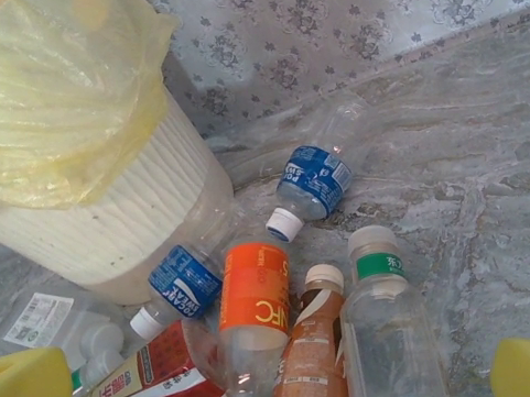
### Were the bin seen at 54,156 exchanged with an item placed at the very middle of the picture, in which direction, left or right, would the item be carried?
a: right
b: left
b: left

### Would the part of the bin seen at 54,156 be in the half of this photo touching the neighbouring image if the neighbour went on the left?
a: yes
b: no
a: yes

